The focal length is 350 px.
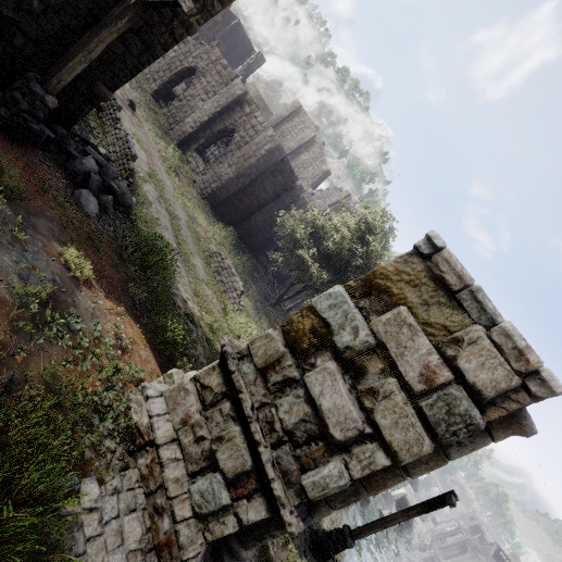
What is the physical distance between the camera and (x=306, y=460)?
502cm

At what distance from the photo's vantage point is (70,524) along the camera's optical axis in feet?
13.9

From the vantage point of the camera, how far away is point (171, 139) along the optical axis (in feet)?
76.2

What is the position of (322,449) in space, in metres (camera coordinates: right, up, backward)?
(0.59, -2.44, -4.99)

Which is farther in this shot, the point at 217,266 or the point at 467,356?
the point at 217,266

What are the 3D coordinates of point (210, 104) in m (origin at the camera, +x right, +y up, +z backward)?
(-4.76, 11.69, -23.30)

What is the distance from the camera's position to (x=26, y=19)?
7.54m

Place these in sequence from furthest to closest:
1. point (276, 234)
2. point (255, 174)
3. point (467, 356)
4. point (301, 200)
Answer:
point (301, 200), point (276, 234), point (255, 174), point (467, 356)

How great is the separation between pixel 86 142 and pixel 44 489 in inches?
393

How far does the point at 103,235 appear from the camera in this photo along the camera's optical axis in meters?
8.56

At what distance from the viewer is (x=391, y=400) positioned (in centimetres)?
483

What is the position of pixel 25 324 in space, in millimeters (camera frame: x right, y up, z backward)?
(-3837, -652, -4936)

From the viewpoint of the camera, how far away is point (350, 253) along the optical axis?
1805cm

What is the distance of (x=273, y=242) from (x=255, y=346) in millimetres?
25472

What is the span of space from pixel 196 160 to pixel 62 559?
22529mm

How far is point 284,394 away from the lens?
5.47 metres

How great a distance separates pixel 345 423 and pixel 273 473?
4.13ft

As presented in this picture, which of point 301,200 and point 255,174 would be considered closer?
point 255,174

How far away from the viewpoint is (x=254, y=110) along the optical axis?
22.4m

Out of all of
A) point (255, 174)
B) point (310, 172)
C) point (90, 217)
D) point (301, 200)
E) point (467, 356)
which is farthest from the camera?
point (310, 172)

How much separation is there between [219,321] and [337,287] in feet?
24.8

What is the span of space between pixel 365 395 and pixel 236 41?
2445 inches

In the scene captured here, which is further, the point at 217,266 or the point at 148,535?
the point at 217,266
